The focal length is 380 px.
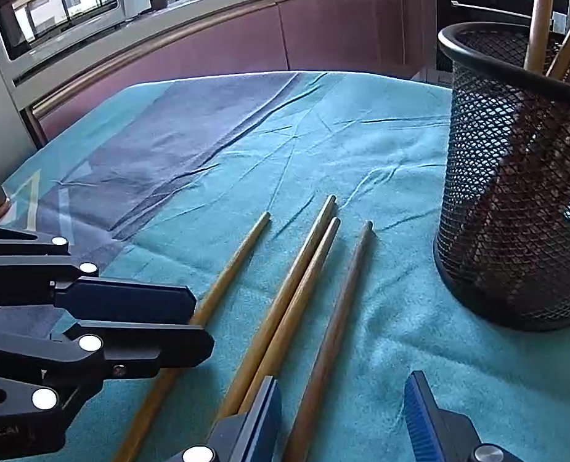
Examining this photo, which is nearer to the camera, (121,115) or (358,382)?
(358,382)

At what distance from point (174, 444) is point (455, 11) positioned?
2.32m

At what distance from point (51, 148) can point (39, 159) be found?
2.1 centimetres

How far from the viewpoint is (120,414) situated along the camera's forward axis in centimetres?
12.3

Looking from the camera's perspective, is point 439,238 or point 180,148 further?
point 180,148

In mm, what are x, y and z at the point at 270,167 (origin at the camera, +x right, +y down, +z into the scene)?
(-9, -38, 226)

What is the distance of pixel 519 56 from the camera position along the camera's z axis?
4.64 inches

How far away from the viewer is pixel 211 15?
75.8cm

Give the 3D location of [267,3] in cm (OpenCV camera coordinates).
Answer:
(-7.0, -62.2, 89.4)

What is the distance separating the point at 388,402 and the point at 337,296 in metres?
0.05

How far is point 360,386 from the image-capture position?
0.12 metres

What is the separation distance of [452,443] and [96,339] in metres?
0.10

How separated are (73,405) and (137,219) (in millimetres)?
147

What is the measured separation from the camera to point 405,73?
6.459ft

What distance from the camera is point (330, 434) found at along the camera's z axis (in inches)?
4.15

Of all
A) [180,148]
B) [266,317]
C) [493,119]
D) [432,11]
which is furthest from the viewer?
[432,11]

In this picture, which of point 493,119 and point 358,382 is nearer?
point 493,119

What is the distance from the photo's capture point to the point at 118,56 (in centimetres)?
61.0

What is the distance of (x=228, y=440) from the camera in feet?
0.26

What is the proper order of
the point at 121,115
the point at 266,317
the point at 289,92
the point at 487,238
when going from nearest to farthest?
the point at 487,238
the point at 266,317
the point at 289,92
the point at 121,115

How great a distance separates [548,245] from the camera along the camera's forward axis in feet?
0.31

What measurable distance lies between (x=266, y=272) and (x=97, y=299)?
0.07 m

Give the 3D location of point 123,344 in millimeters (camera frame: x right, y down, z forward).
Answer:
(-53, 34, 111)
